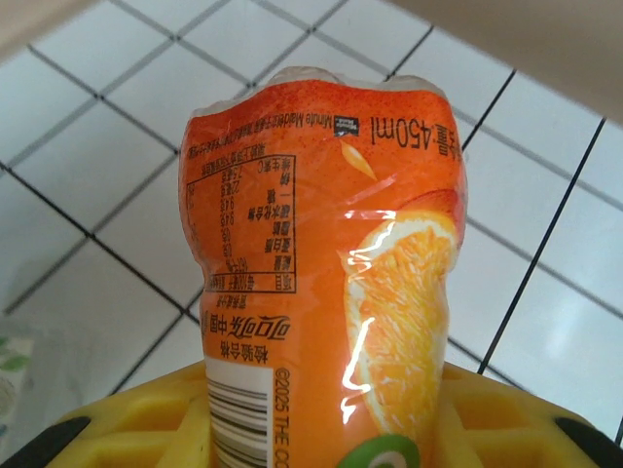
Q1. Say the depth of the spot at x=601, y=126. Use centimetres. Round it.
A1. 38 centimeters

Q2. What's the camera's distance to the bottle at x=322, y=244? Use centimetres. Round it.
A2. 6 centimeters

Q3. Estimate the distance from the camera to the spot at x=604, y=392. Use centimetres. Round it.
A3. 28 centimeters

